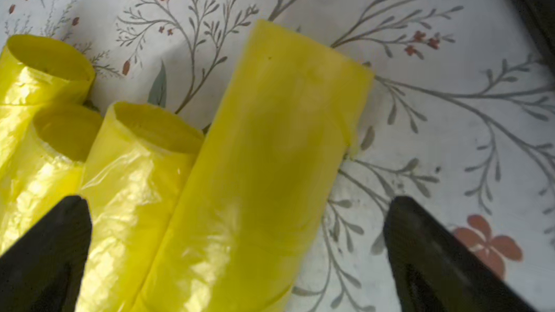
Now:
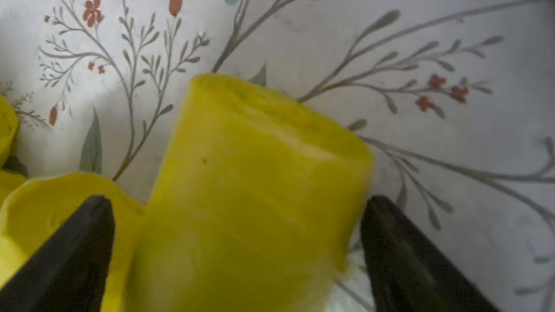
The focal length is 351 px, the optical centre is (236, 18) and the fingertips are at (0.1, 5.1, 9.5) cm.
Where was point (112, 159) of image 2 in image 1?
[175, 98]
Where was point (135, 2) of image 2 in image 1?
out of view
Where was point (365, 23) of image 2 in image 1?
out of view
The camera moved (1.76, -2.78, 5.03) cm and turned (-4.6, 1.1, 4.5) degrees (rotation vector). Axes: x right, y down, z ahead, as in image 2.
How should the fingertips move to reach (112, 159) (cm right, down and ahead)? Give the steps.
In image 1: (175, 98)
Lens distortion: small
With the camera's turn undone = (175, 98) rotated by (4.6, -1.1, -4.5) degrees = (174, 74)
Shift in y = 74 - 159 = -85 px
Pixels from centre = 74 - 18 = 56 px
Depth = (focal length × move down - pixels from centre × move ahead) / shift = (351 × (-2.78) - 56 × 5.03) / (-85) = (-975.78 - 281.68) / (-85) = -1257.46 / (-85) = 14.8 cm
Right of the camera ≈ -5.2 cm
Down from the camera ≈ 5.6 cm
Offset = (right, down, depth) - fingertips = (-5.2, 5.6, 14.8) - (0.1, 5.1, 9.5) = (-5.3, 0.5, 5.3) cm
Between the fingers? no
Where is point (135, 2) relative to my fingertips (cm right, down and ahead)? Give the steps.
In image 1: out of view, so can't triangulate
Estimated depth ≈ 15.4 cm
Right of the camera = (x - centre x) × depth / focal length = (135 - 236) × 15.4 / 351 = -4.4 cm
Down from the camera = (y - centre y) × depth / focal length = (2 - 18) × 15.4 / 351 = -0.7 cm
Offset = (right, down, depth) - fingertips = (-4.4, -0.7, 15.4) - (0.1, 5.1, 9.5) = (-4.5, -5.8, 5.9) cm
Between the fingers? no
